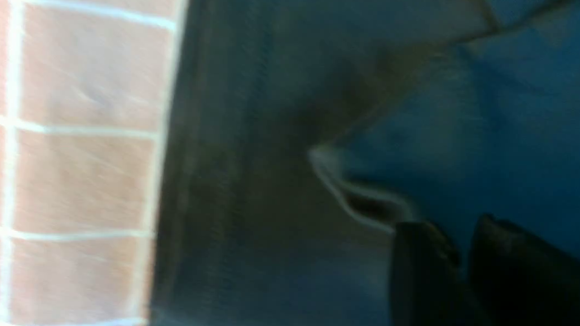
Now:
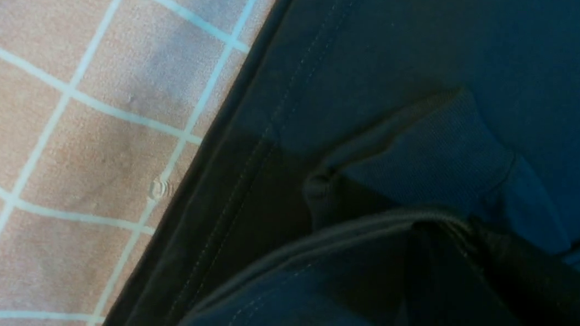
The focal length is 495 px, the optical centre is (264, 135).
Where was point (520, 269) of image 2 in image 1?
on the gripper
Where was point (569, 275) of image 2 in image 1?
on the gripper
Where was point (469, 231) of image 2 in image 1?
on the gripper
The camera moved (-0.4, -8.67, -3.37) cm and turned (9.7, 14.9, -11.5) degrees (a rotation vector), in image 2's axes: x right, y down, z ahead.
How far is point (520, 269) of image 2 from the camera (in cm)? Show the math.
In image 1: it moves with the camera, so can't triangulate
Depth by eye ≈ 9.4 cm
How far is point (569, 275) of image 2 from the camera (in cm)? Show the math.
In image 1: it moves with the camera, so can't triangulate
Depth by eye ≈ 9.2 cm
